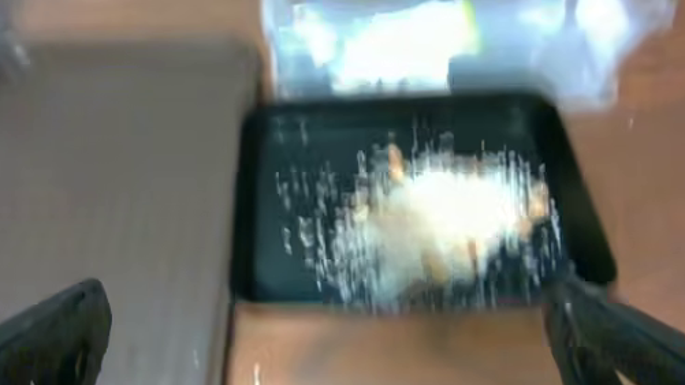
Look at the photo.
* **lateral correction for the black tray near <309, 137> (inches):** left 0.4
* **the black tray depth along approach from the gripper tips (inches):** 12.4
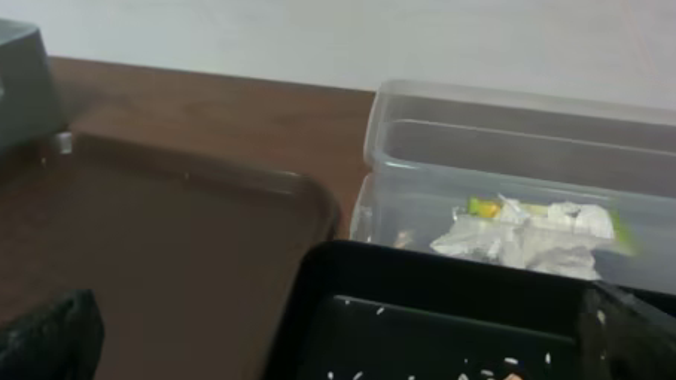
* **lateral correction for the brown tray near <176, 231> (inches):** left 4.6
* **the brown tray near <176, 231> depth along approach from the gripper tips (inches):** 9.2
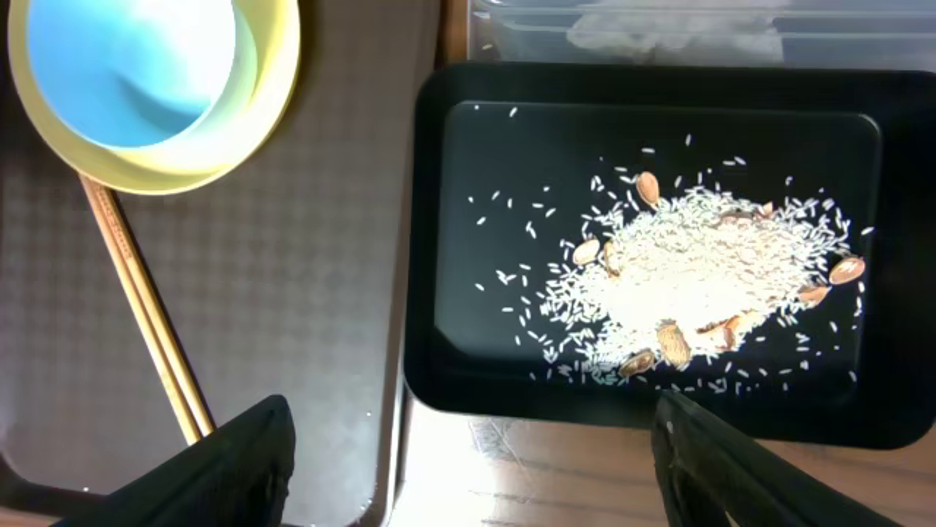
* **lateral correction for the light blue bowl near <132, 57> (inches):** left 8.3
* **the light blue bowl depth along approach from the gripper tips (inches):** 9.8
